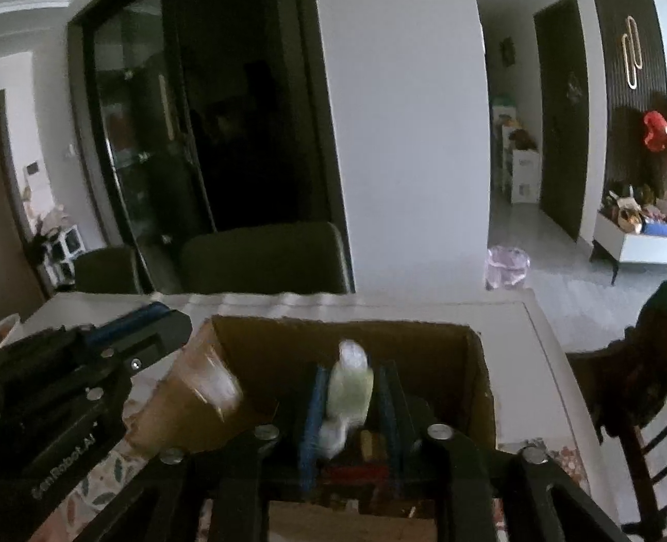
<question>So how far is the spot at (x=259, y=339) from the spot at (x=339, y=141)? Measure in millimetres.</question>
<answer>Approx. 1050 mm.</answer>
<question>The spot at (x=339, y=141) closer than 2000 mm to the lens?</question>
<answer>Yes.</answer>
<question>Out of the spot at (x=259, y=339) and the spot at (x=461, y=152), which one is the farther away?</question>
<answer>The spot at (x=461, y=152).</answer>
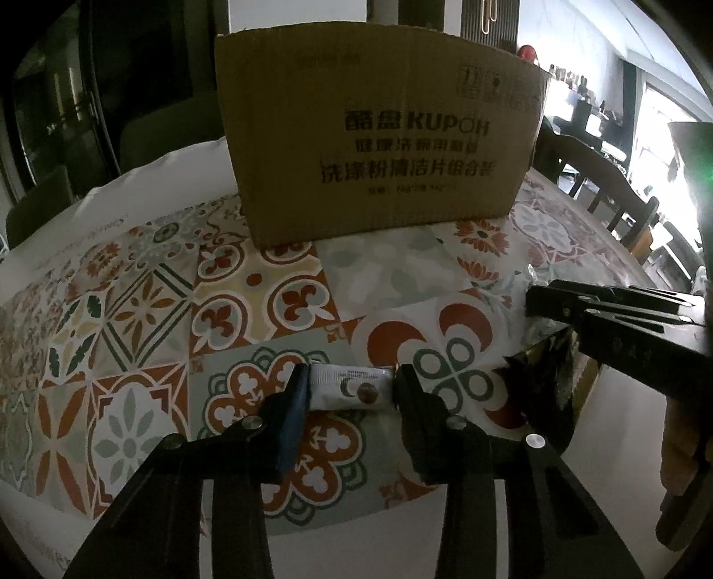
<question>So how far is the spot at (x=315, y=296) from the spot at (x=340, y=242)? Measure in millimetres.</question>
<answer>Approx. 53 mm.</answer>
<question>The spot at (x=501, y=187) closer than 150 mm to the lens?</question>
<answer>No.</answer>
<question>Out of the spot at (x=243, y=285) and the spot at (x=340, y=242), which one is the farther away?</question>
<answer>The spot at (x=340, y=242).</answer>
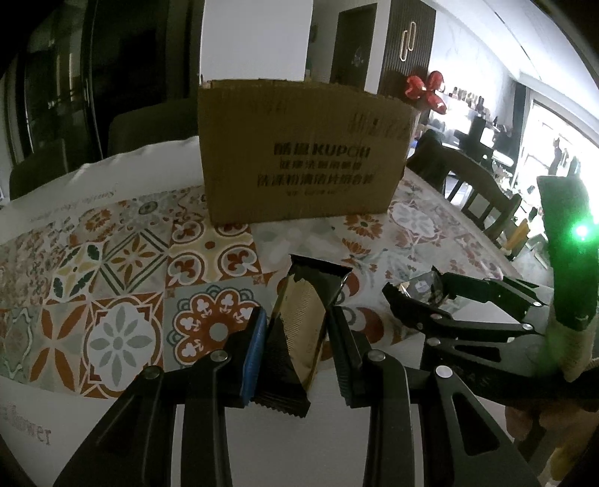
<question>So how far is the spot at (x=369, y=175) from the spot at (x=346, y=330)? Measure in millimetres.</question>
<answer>Approx. 204 mm.</answer>
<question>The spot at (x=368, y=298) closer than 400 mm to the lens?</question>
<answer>Yes.</answer>
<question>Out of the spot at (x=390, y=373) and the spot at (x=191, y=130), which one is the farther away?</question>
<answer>The spot at (x=191, y=130).</answer>
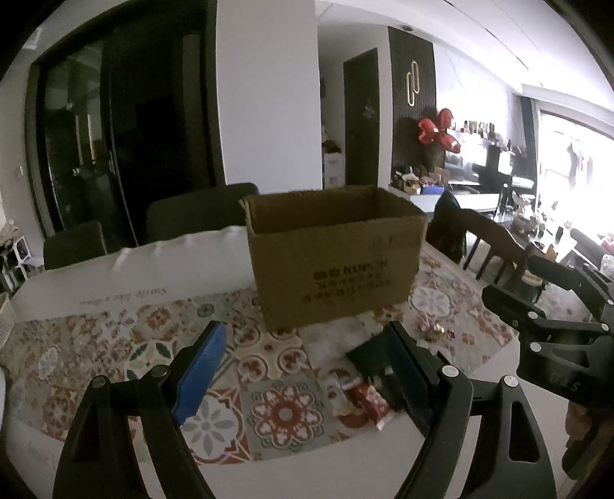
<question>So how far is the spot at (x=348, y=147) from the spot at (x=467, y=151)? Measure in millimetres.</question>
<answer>Approx. 1770 mm.</answer>
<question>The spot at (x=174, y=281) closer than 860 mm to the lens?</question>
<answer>Yes.</answer>
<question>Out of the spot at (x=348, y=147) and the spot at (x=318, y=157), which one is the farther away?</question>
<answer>The spot at (x=348, y=147).</answer>
